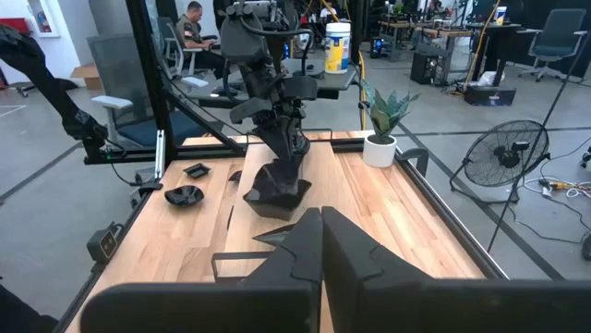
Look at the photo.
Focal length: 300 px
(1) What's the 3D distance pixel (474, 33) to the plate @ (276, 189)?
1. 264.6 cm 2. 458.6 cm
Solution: 2
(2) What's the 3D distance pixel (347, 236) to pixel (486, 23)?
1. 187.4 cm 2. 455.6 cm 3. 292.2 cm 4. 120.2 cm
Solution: 2
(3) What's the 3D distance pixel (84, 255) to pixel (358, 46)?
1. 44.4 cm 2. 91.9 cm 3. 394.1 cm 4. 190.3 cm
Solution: 4
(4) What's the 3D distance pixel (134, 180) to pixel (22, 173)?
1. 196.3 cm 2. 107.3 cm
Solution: 2
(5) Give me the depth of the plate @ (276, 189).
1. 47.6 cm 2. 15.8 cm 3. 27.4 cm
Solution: 1
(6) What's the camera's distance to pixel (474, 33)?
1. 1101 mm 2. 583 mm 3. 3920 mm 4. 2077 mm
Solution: 3
